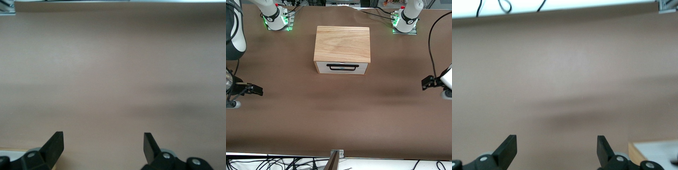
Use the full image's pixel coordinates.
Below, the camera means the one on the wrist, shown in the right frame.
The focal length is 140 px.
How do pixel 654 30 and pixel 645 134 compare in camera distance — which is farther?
pixel 645 134

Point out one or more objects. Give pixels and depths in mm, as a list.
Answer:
- box [653, 152]: 478 mm

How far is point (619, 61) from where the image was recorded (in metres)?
0.54

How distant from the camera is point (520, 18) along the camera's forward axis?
530 millimetres

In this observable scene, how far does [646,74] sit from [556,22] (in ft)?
1.34

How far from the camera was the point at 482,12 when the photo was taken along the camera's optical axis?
525 millimetres

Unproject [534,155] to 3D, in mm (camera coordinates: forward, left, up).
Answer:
(576, 133, -292)

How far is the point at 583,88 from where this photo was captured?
54.9 cm

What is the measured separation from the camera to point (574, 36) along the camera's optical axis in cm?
53.2

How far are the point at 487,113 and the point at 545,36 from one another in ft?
1.29

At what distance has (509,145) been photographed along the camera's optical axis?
13.3 cm

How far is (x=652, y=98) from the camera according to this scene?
54.7cm

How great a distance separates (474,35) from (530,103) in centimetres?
35.1

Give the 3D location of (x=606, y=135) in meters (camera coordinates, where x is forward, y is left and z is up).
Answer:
(0.564, -0.167, -0.200)

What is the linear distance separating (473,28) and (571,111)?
510 mm

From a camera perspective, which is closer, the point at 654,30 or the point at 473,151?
the point at 654,30

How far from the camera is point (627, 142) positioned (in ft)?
1.85
